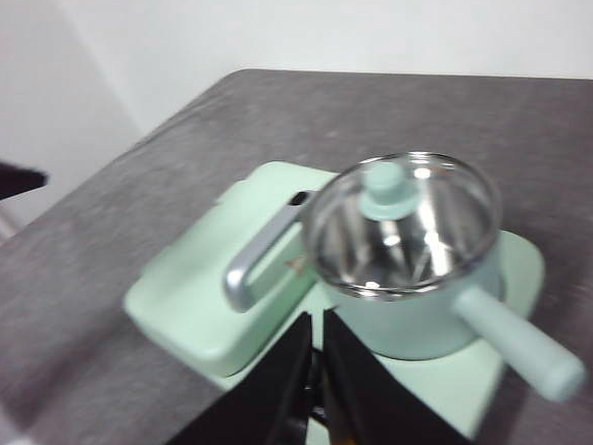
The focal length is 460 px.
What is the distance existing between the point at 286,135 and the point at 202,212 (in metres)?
0.209

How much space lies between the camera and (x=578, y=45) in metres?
0.633

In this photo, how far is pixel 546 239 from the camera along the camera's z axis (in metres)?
0.474

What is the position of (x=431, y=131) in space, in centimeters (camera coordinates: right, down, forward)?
(20.1, -13.7, 67.8)

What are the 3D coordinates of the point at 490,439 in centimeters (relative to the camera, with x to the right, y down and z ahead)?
(15.2, 17.0, 35.9)

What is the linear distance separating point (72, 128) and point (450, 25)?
121.7 centimetres

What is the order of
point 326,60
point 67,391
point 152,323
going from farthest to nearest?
point 326,60 → point 67,391 → point 152,323

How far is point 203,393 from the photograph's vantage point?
476 millimetres

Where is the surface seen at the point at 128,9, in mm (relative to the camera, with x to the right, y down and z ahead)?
(-440, -558, 1222)

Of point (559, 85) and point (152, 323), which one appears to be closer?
point (152, 323)

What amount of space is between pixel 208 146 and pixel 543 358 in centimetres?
70.9

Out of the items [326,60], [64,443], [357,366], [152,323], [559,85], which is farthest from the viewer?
[326,60]

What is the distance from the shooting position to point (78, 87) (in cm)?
146.2

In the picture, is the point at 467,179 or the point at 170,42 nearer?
the point at 467,179

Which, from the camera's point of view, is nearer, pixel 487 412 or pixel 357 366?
pixel 357 366

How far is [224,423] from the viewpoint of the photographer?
7.4cm

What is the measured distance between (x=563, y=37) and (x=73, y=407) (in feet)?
2.576

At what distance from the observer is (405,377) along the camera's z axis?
14.15 inches

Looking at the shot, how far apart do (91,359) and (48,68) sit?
1141 mm

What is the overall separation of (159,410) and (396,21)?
690mm

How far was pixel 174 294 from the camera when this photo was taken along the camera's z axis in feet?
1.523

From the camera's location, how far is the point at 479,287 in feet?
1.063

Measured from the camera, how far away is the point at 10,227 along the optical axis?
1.447 m
